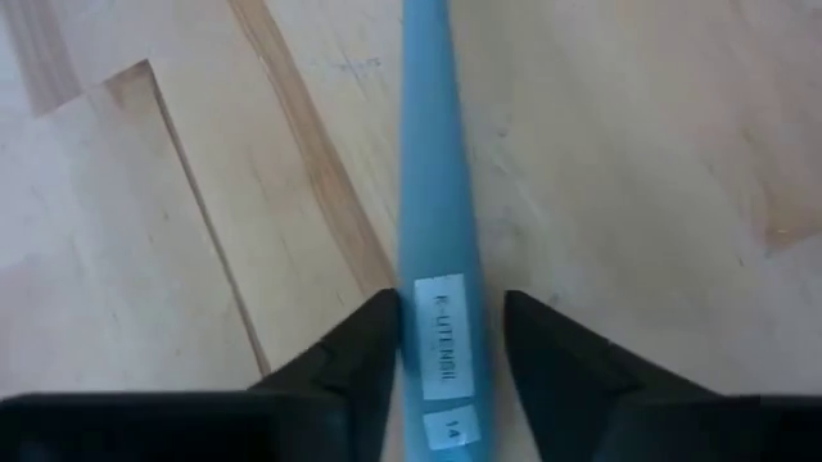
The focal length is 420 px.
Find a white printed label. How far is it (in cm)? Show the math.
Pixel: (439, 336)
Edges: (439, 276), (449, 398)
Size in the image = √((449 - 439)² + (398 - 276)²) = 122 px
Real size ≈ 2.7 cm
Depth = focal length · real size / size in the image = 420 · 2.7 / 122 = 9.3 cm
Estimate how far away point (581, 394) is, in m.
0.067
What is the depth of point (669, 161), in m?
0.104
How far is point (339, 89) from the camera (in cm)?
11.9
